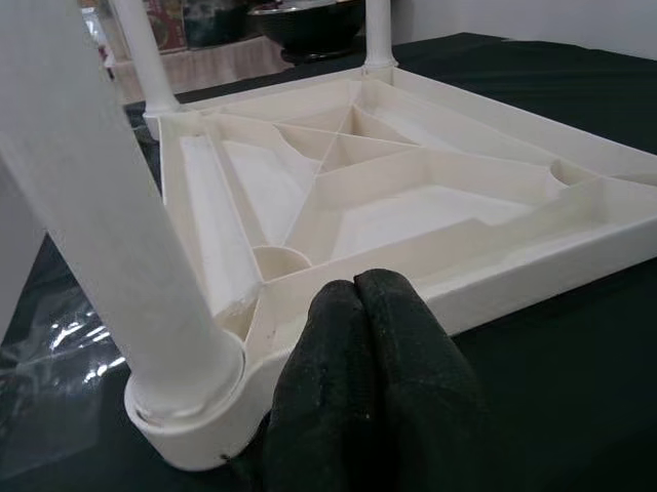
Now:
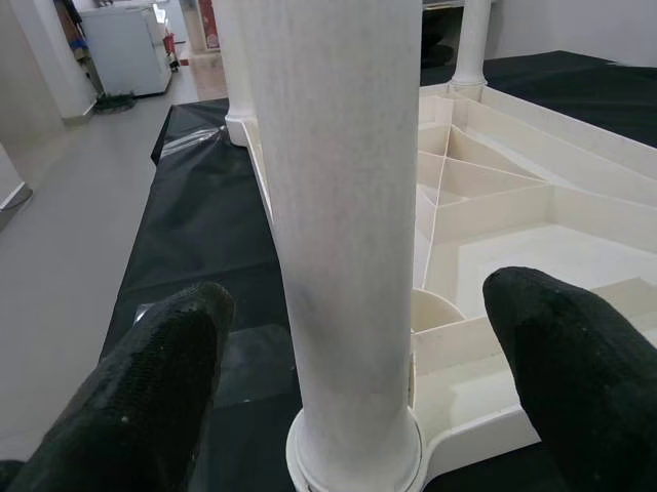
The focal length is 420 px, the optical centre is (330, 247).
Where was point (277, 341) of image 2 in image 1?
hidden
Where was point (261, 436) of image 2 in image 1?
hidden
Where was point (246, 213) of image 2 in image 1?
hidden
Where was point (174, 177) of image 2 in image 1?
hidden
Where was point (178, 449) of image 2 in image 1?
on the gripper
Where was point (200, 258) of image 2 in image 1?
hidden
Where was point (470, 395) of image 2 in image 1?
hidden
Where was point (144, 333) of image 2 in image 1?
on the gripper
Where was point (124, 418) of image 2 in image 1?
on the gripper
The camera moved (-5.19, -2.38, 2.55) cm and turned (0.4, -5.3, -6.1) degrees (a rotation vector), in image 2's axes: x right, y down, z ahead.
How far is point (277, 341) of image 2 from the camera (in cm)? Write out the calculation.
Match in image 1: hidden, so can't triangulate
Depth ≈ 25.9 cm
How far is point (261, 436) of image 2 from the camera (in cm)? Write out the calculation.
Match in image 1: hidden, so can't triangulate
Depth ≈ 20.7 cm
